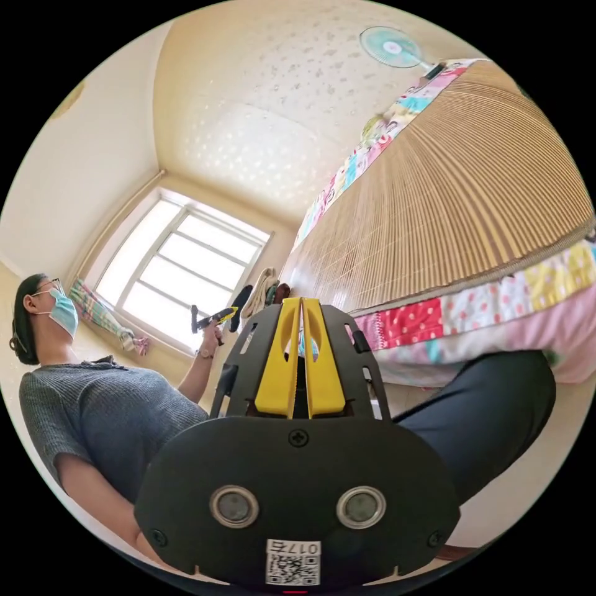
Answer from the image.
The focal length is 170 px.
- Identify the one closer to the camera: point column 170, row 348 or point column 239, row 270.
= point column 170, row 348
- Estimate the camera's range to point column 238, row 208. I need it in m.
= 2.12
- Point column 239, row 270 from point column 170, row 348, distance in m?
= 1.26
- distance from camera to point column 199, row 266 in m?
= 1.98
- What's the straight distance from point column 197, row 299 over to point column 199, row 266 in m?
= 0.44
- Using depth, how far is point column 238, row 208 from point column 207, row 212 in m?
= 0.48
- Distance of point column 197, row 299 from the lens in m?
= 1.88
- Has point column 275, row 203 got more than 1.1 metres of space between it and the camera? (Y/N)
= Y.
